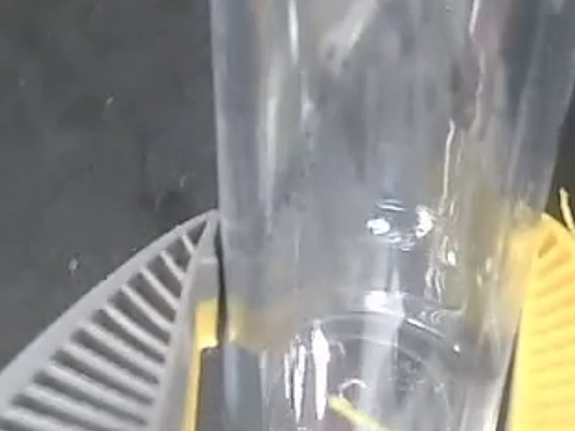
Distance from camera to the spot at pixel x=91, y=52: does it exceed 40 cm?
no
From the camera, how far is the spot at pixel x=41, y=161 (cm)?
The depth is 20.4 cm.
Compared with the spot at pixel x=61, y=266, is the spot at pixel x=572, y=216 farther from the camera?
no
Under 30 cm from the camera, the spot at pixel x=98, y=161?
yes
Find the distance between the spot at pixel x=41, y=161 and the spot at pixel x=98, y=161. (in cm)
About 1.4 cm apart.
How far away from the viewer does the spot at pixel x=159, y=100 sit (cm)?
It's roughly 19.2 cm from the lens.
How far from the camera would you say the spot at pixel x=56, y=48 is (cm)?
19.4 cm.
